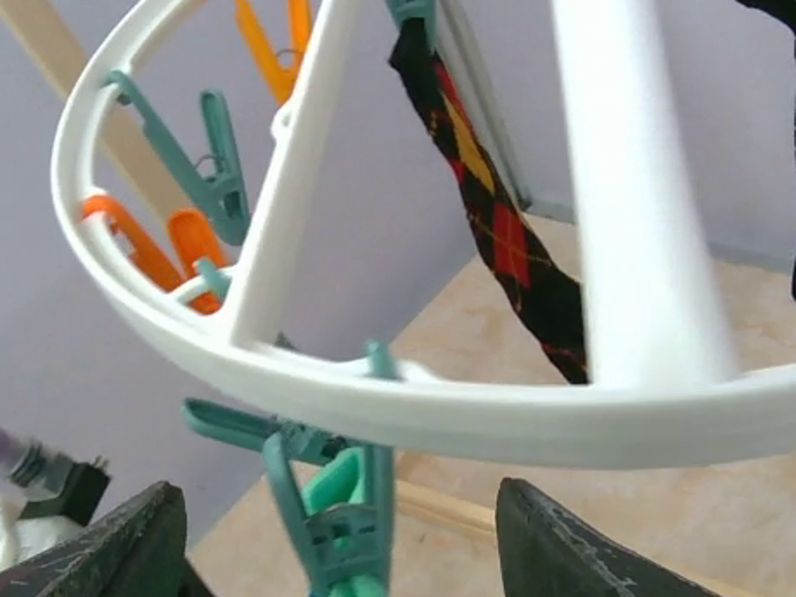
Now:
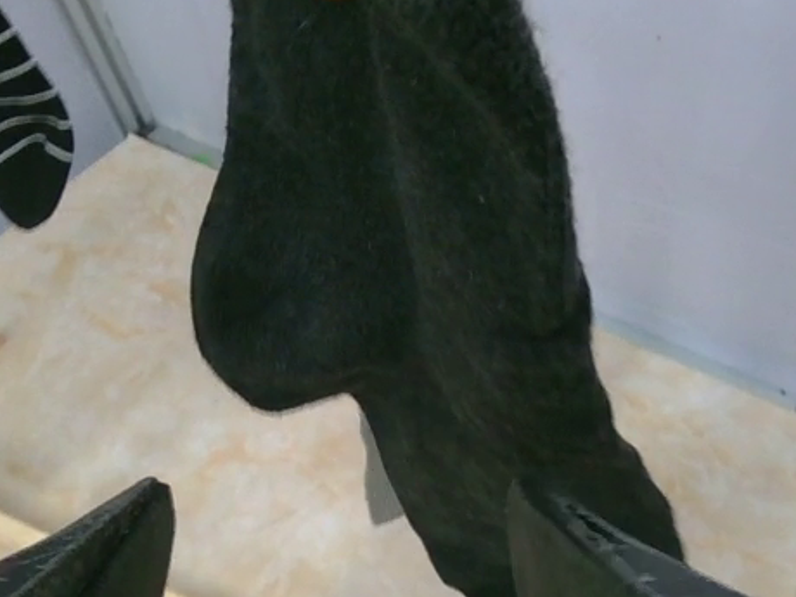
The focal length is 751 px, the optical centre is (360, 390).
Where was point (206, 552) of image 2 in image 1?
[701, 551]
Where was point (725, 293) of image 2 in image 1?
out of view
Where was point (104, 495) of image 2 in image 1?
[590, 508]
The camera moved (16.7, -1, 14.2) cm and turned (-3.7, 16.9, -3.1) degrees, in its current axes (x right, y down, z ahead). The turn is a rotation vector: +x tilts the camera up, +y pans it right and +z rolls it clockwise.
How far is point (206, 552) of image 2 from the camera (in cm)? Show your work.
Match in image 1: (701, 551)
Lens distortion: small
With the camera's turn undone = (701, 551) rotated by (3.7, -16.9, 3.1) degrees = (450, 501)
Disparity in x = 450 − 206 = 244 px
Pixels from centre = 450 − 360 = 90 px
Depth = (focal length × move right − pixels from centre × move ahead) ÷ disparity = (751 × 16.7 − 90 × 14.2) ÷ 244 = (12541.7 − 1278) ÷ 244 = 11263.7 ÷ 244 = 46.2 cm
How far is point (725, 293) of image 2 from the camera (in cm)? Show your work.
Match in image 1: out of view, so can't triangulate
Depth by eye ≈ 44.4 cm
